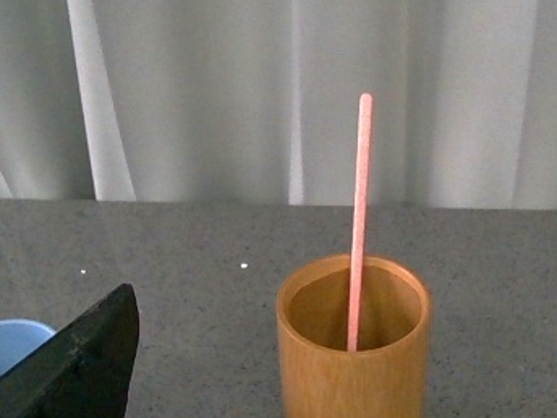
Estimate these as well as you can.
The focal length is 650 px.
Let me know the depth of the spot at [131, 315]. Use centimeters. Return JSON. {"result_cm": 10.2}
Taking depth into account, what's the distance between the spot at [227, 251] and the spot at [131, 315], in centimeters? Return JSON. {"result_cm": 50.3}
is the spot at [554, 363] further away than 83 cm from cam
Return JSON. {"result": false}
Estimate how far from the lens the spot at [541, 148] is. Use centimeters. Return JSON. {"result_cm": 59.0}
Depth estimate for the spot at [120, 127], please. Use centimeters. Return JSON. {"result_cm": 62.9}
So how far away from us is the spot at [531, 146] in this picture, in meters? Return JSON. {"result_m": 0.589}
